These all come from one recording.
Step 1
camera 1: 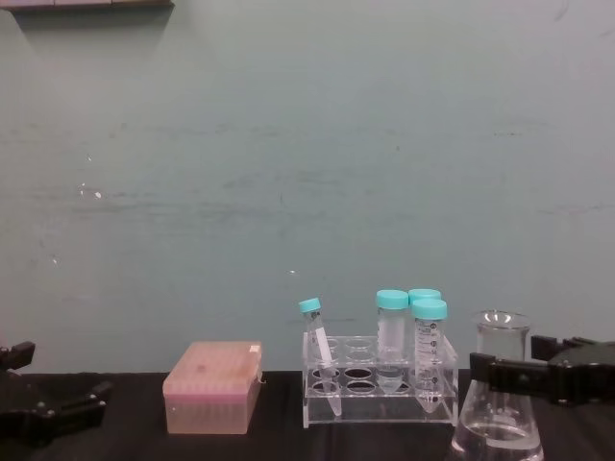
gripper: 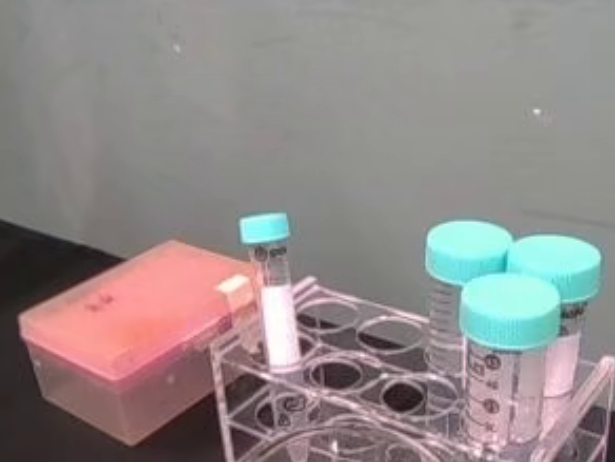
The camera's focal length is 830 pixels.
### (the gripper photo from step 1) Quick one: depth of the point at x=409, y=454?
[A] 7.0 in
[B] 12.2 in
[A] 7.0 in

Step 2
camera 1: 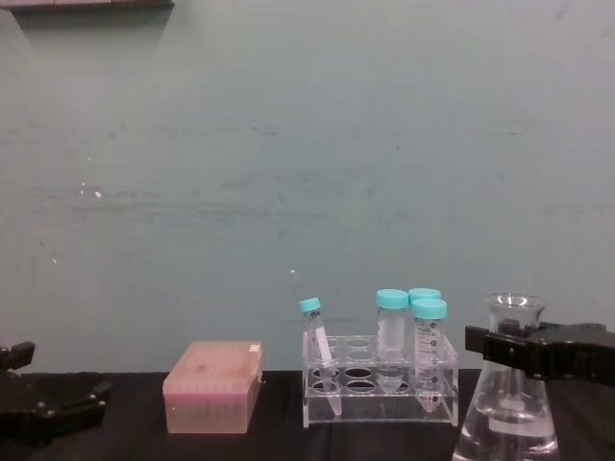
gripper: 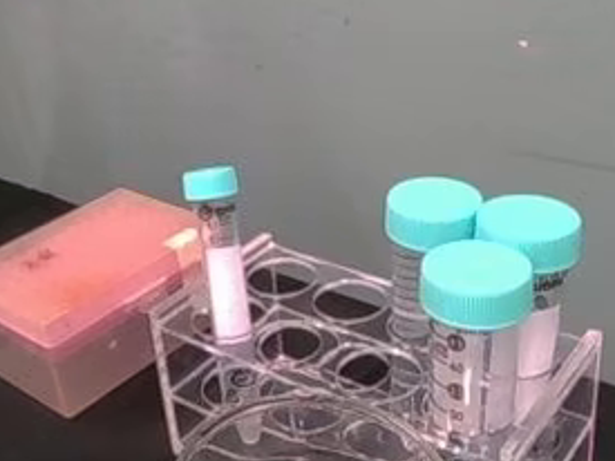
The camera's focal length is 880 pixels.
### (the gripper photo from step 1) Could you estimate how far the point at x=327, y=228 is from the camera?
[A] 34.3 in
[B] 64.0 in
[A] 34.3 in

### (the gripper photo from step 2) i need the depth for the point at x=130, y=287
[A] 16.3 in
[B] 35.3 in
[A] 16.3 in

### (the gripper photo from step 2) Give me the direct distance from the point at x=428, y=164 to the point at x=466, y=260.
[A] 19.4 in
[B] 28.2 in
[A] 19.4 in

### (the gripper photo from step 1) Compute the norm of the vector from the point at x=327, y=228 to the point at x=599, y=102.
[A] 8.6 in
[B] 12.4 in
[B] 12.4 in

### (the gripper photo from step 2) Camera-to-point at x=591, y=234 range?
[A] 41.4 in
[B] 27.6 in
[B] 27.6 in

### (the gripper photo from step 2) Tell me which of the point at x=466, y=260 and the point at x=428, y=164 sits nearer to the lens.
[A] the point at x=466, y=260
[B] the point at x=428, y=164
[A] the point at x=466, y=260

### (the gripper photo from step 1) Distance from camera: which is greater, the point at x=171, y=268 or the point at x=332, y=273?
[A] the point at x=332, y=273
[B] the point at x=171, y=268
[A] the point at x=332, y=273

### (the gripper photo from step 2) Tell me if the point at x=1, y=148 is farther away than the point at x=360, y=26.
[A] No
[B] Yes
[B] Yes

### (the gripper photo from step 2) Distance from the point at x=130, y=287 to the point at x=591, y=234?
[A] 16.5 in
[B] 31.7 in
[A] 16.5 in

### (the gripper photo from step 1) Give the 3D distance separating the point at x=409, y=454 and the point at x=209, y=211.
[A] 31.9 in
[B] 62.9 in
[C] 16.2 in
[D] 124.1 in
[A] 31.9 in

